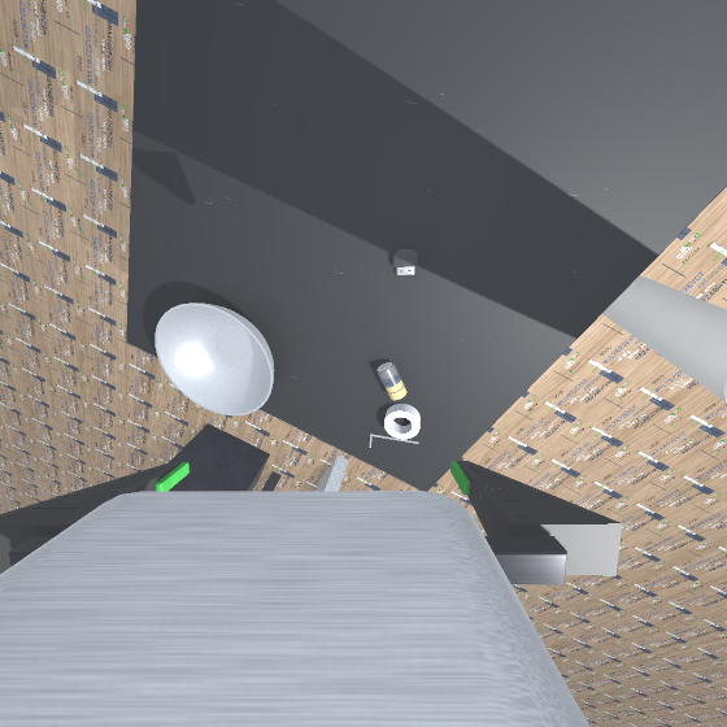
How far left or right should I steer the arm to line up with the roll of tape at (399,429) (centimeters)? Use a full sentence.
Lining my fingers up with the roll of tape at (399,429) takes a sideways move of 7.1 cm right.
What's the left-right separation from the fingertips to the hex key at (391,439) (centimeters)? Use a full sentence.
Measured left/right from the fingertips, the hex key at (391,439) sits 6.0 cm right.
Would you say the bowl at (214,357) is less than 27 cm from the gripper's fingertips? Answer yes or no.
no
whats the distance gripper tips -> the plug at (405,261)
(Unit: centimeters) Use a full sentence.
Distance from the claw tips to the plug at (405,261) is estimated at 29.9 cm.
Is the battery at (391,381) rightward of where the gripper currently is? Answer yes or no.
yes
